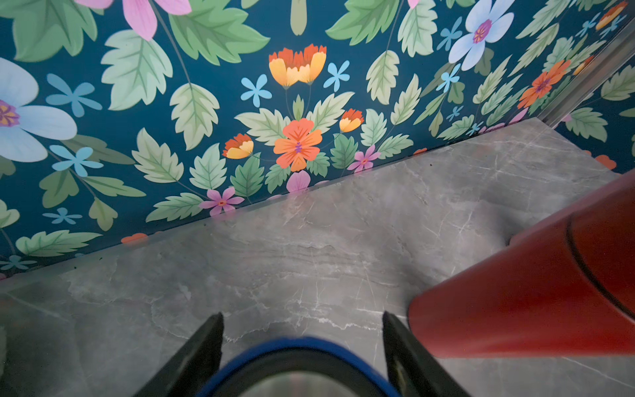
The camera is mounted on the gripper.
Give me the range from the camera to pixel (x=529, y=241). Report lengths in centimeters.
13.3 cm.
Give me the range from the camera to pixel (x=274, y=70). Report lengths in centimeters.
23.2 cm.
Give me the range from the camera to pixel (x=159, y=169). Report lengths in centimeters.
26.5 cm.
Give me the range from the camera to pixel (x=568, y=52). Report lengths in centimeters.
39.1 cm.
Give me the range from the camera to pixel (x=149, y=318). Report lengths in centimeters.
25.6 cm.
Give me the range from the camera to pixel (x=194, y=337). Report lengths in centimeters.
7.5 cm.
